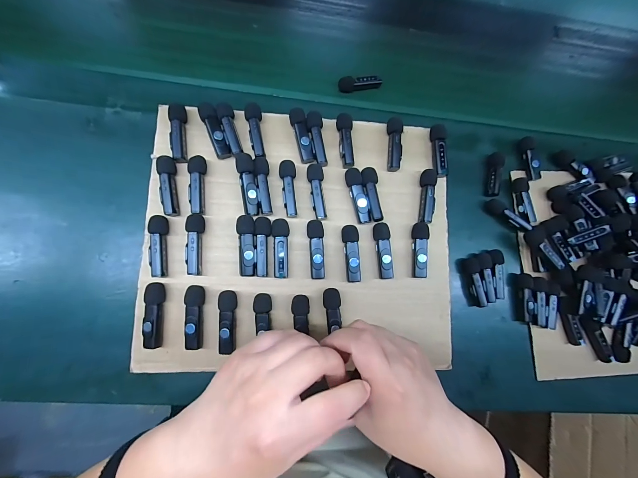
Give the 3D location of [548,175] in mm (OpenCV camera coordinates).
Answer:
(334, -93, 402)

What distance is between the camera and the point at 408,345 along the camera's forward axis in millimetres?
233

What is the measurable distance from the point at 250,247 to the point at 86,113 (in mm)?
287

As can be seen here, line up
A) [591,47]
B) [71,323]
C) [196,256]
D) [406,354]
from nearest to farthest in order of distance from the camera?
1. [406,354]
2. [196,256]
3. [71,323]
4. [591,47]

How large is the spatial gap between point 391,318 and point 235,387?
0.636ft

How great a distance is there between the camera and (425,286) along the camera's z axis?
327mm

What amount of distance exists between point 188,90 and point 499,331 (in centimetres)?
54.3

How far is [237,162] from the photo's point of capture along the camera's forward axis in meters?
0.301

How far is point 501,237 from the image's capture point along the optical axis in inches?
15.47

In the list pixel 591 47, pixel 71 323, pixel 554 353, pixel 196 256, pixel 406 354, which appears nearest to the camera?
pixel 406 354

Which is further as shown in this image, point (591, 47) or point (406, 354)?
point (591, 47)

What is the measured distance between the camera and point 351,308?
12.37 inches

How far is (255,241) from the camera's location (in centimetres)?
29.9

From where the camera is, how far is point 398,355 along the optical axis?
0.215 meters

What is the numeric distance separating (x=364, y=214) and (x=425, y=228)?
7.4 centimetres

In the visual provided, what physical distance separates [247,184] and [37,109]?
30.2 cm

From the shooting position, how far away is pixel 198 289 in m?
0.292

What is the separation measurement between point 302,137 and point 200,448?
0.297 meters

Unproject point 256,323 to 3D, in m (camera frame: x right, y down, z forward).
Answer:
(-0.066, 0.089, 0.292)

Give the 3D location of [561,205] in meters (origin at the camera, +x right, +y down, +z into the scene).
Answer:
(0.352, -0.049, 0.399)

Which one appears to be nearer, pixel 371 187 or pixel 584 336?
pixel 371 187

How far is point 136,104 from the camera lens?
0.364 meters

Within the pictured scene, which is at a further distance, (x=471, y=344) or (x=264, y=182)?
(x=471, y=344)
